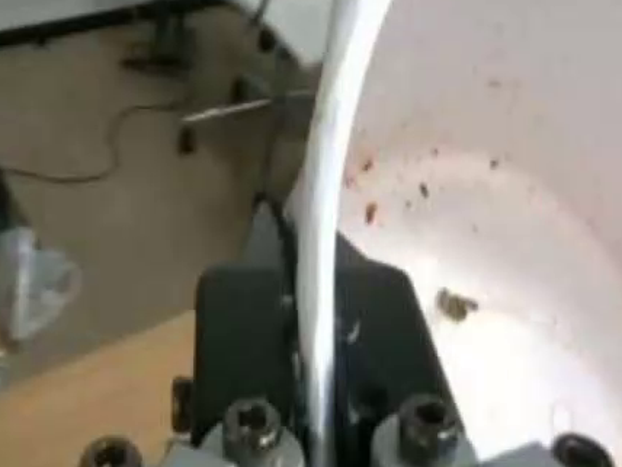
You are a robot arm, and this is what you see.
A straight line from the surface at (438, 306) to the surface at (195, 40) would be 300.7 centimeters long.
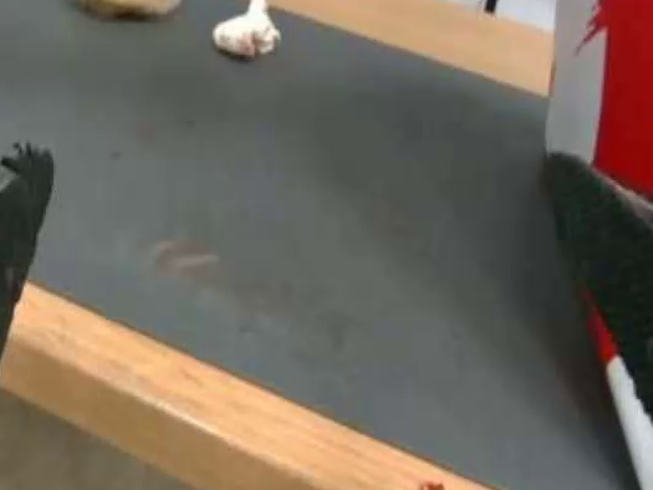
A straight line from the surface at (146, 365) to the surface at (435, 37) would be 49.6 centimeters long.
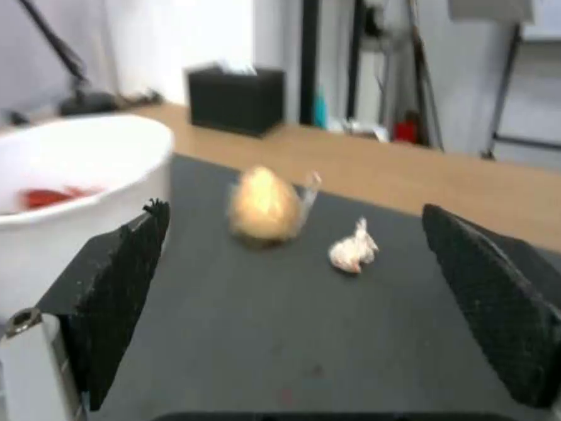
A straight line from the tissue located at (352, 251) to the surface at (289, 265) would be 6.8 centimeters long.
